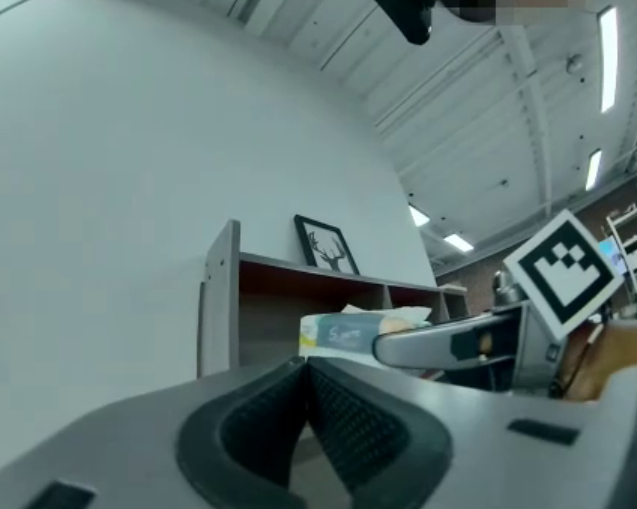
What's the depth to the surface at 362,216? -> The camera is separated from the surface at 362,216 by 78.8 centimeters.
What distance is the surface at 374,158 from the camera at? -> Along the camera's viewing axis, the surface at 374,158 is 113.9 centimeters out.
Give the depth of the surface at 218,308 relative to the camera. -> From the viewpoint of this photo, the surface at 218,308 is 26.2 centimeters away.
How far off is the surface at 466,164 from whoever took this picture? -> The surface at 466,164 lies at roughly 234.1 centimeters from the camera.
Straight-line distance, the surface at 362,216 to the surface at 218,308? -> The distance of the surface at 362,216 from the surface at 218,308 is about 62.9 centimeters.
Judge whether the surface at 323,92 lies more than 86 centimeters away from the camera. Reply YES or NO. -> YES
